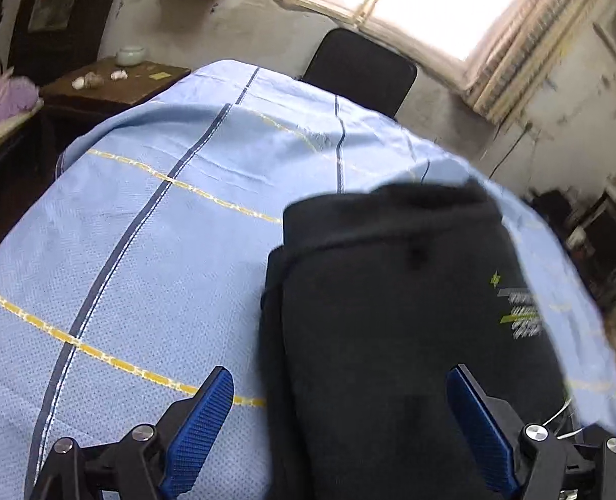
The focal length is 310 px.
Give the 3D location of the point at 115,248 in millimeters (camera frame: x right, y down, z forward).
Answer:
(-133, -5, 185)

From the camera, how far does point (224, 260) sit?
0.216 metres

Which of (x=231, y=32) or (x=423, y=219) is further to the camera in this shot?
(x=231, y=32)

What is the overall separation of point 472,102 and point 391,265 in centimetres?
129.8

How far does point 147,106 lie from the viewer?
0.936 feet

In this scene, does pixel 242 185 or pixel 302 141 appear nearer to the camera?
pixel 242 185

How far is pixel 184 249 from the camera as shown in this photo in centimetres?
20.8

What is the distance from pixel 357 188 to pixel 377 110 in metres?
1.062

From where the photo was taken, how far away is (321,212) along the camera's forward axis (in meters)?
0.184

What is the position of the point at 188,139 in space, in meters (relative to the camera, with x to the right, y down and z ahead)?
(-0.126, -0.117, 0.296)

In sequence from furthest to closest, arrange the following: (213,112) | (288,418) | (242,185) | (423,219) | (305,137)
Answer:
1. (305,137)
2. (213,112)
3. (242,185)
4. (423,219)
5. (288,418)

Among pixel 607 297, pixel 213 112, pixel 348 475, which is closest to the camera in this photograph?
pixel 348 475

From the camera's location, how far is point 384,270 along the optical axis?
0.160 metres

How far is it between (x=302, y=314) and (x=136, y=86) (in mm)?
1182

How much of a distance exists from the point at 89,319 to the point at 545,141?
1879mm

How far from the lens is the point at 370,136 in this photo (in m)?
0.487

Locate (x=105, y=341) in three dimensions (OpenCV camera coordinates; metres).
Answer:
(-0.116, 0.047, 0.143)

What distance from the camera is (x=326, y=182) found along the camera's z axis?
13.27 inches

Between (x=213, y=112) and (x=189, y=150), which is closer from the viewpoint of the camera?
(x=189, y=150)

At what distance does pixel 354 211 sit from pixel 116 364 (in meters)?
0.162

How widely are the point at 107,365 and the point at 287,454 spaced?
10.8 centimetres

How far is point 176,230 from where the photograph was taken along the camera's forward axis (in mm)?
217

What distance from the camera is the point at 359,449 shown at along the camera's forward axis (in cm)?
11.2
